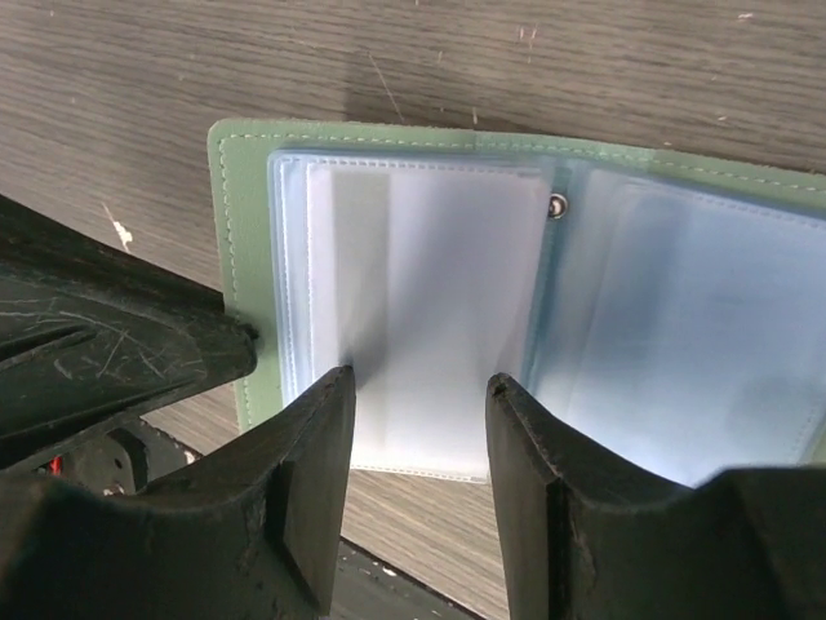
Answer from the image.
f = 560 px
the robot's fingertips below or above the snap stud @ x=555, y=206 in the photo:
below
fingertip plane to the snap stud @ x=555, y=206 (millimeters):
19
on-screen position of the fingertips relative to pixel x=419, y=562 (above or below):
above
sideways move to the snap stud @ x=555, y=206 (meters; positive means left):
-0.03
